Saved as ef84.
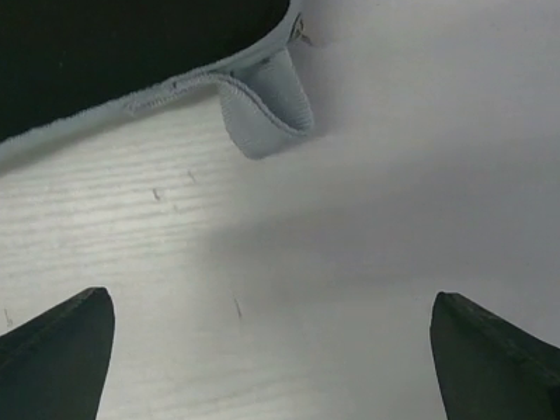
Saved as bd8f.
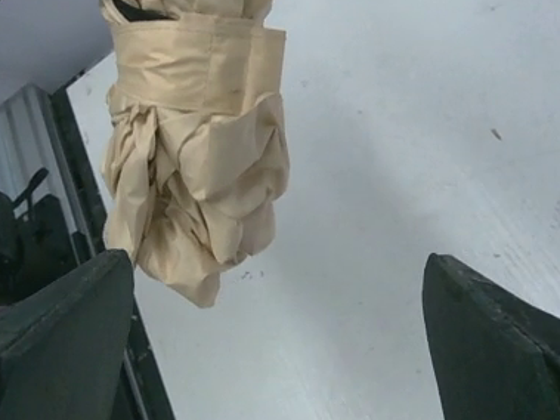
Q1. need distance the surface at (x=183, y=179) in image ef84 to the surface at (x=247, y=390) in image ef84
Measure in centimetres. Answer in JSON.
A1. {"answer_cm": 7.3}

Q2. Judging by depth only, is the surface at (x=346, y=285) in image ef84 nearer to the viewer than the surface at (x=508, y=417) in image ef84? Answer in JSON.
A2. {"answer": false}

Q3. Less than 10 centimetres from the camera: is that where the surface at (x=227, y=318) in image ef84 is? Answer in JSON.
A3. {"answer": false}

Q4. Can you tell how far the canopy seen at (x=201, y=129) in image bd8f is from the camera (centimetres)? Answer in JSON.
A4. {"answer_cm": 21.1}

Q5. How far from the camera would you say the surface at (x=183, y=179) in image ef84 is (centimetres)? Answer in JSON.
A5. {"answer_cm": 19.5}

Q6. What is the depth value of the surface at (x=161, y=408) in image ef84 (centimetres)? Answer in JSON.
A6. {"answer_cm": 20.3}

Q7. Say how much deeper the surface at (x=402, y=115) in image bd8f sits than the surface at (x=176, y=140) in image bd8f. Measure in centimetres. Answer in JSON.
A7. {"answer_cm": 33.5}

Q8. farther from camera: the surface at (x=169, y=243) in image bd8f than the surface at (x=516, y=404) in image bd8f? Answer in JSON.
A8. {"answer": true}

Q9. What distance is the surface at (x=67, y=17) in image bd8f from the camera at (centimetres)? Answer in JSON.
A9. {"answer_cm": 76.7}

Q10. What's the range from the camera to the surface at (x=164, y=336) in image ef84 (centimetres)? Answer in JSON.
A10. {"answer_cm": 20.1}

